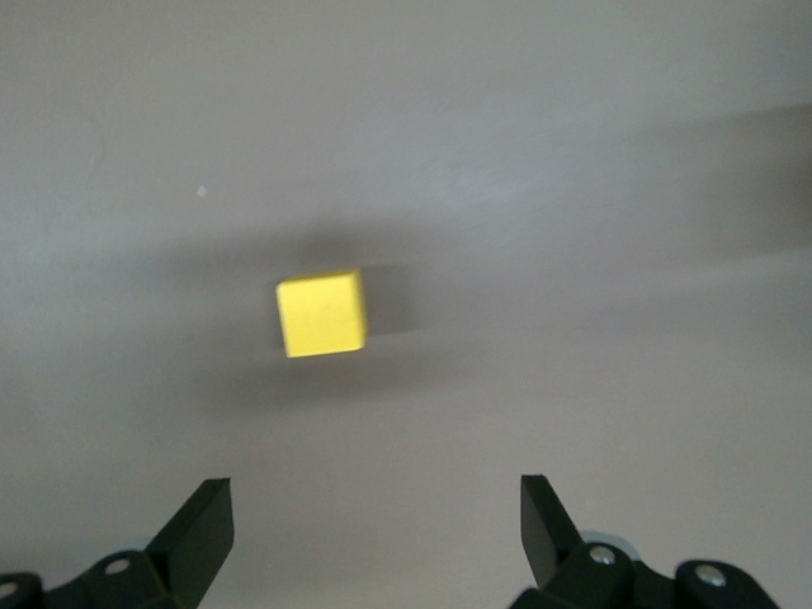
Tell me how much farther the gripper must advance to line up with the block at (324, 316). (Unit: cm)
around 16.2 cm

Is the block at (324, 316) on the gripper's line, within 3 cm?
no

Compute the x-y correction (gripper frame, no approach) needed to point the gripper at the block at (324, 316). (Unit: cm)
left by 4.3 cm, up by 3.5 cm

